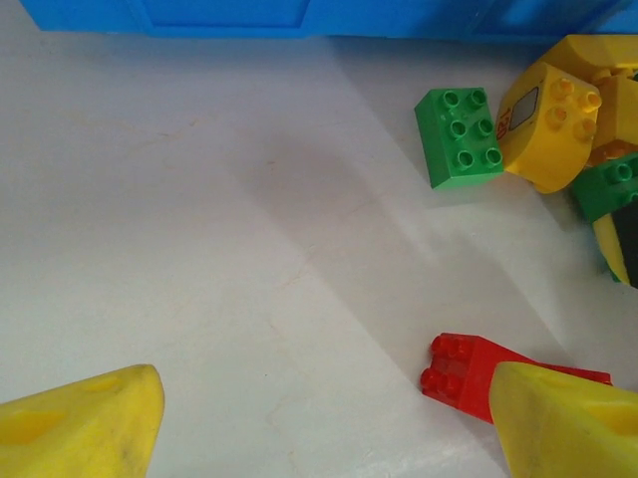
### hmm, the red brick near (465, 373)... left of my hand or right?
Right

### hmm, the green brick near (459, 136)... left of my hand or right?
Right

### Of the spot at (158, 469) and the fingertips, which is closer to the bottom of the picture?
The spot at (158, 469)

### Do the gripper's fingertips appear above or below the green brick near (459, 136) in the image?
Below

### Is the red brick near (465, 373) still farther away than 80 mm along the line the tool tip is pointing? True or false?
False

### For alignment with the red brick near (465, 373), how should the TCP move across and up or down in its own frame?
59 mm to the right, 50 mm down

